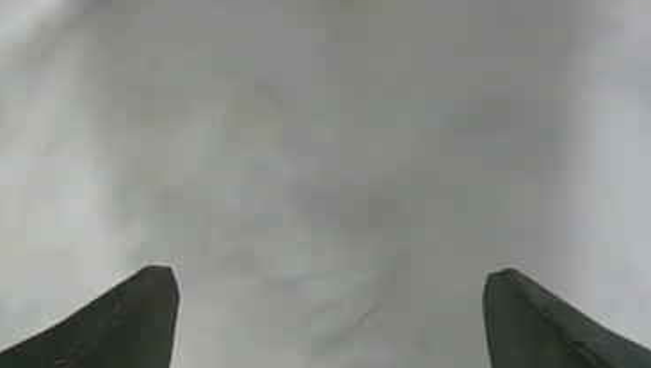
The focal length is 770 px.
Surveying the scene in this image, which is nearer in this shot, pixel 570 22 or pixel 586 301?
pixel 570 22

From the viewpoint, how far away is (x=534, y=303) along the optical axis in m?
0.119

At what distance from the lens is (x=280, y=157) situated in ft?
0.657

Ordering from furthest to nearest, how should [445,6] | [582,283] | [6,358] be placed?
1. [582,283]
2. [445,6]
3. [6,358]

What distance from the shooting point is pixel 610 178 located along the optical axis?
0.199 meters

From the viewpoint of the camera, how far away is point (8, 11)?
0.628 feet

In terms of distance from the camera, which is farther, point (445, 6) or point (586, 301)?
point (586, 301)

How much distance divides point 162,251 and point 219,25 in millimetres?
63

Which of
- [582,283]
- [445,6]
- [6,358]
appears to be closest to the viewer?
[6,358]

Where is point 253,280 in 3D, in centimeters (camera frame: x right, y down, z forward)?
(-2.0, 2.6, 21.1)

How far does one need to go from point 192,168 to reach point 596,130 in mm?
104

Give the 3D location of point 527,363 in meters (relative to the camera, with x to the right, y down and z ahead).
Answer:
(0.031, 0.028, 0.118)

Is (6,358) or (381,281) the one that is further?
(381,281)

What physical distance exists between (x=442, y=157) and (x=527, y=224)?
30 millimetres

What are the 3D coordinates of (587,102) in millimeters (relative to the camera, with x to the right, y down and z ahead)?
(66, -21, 193)

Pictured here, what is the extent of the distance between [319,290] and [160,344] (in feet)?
0.255

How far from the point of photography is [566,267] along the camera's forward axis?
0.678ft

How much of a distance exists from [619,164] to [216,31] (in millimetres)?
108

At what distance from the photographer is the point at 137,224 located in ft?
0.680

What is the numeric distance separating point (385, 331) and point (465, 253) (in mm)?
32

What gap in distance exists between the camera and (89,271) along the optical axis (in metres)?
0.212

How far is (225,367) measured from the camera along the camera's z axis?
21.9 cm

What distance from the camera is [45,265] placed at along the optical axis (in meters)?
0.212
